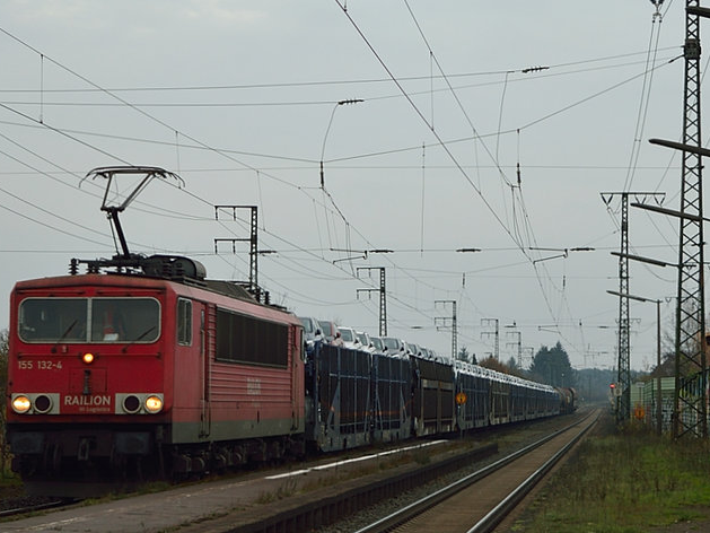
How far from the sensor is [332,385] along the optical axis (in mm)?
36582

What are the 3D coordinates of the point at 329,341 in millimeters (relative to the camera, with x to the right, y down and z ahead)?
(-653, 1889, 36300)

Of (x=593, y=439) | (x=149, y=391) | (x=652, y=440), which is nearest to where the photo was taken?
(x=149, y=391)

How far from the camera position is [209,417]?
24.4 m

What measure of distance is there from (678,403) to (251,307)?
69.5 ft

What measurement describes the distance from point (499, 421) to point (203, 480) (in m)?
52.9

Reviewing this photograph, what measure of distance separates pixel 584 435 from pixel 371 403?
29356 millimetres

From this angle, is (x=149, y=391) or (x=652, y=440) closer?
(x=149, y=391)

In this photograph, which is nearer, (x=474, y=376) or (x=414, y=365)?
(x=414, y=365)

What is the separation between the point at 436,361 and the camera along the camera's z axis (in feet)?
181

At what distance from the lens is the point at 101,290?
22583 millimetres

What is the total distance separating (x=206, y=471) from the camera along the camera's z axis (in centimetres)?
2554

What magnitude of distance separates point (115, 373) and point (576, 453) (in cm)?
2700

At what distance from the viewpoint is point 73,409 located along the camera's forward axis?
2217 centimetres

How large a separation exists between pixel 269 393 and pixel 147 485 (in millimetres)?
5887

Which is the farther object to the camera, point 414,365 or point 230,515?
point 414,365

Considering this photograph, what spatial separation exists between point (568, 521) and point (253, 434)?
8310mm

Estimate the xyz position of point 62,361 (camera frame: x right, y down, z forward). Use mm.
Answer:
(-4533, 1477, 22403)

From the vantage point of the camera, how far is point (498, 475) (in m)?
35.3

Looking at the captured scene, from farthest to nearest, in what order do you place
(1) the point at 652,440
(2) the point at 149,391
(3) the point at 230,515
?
(1) the point at 652,440 > (2) the point at 149,391 > (3) the point at 230,515

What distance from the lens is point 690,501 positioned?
23.5 m

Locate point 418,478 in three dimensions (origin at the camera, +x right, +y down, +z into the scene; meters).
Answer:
(1.32, 4.43, 30.22)

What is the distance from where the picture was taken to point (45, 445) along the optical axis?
2199 cm
